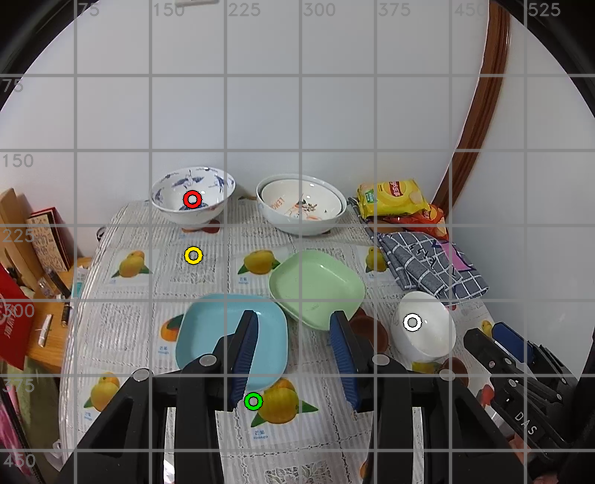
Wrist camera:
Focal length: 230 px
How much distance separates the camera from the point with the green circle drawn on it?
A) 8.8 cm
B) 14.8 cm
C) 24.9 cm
C
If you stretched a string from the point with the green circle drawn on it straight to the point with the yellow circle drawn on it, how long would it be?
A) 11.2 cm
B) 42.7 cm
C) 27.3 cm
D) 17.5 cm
C
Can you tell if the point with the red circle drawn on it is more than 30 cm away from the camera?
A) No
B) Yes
B
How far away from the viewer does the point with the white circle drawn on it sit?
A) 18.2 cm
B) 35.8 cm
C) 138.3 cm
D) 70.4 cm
B
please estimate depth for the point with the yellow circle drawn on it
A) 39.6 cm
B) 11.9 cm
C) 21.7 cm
A
